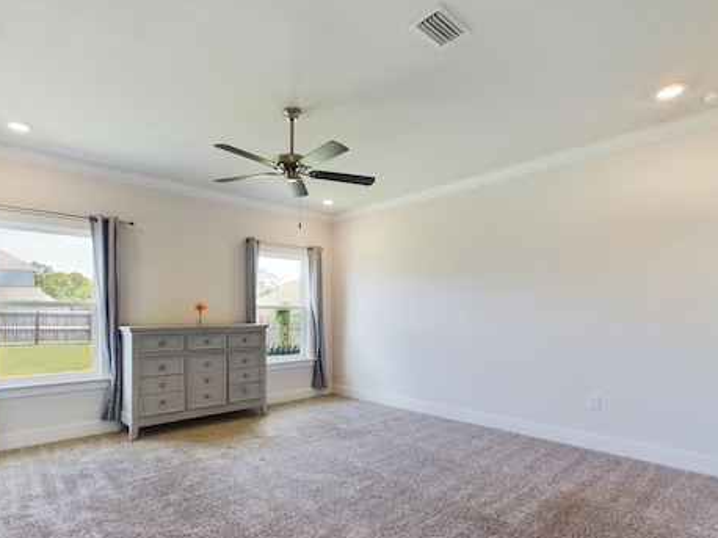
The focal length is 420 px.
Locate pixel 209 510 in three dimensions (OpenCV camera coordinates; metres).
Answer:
(-0.93, 1.49, 2.44)

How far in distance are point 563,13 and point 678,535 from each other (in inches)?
111

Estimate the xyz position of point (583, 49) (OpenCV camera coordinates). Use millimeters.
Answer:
(1258, -1227, 2570)

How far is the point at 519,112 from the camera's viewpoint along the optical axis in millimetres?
3329

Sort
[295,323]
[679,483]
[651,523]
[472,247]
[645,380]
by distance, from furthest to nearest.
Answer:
[295,323] → [472,247] → [645,380] → [679,483] → [651,523]

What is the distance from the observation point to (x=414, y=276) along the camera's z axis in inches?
209

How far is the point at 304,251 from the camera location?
19.8 ft

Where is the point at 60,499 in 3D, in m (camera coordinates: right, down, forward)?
(-1.95, 1.50, 2.53)

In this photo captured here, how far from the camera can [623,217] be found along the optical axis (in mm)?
3800

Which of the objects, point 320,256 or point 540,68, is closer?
point 540,68

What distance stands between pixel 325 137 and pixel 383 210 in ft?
7.44

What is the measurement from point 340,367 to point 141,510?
389cm

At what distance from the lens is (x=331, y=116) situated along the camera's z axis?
329cm

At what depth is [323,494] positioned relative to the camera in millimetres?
2706

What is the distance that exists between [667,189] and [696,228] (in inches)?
15.1

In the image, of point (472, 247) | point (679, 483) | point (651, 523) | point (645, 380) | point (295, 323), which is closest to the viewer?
point (651, 523)

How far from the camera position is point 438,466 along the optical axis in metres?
3.27

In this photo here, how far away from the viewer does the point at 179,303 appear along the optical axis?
4708 millimetres

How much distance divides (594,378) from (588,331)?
1.37 ft

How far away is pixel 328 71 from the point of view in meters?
2.69

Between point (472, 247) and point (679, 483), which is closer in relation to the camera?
point (679, 483)

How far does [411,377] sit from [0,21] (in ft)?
15.6

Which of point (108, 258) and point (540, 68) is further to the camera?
point (108, 258)
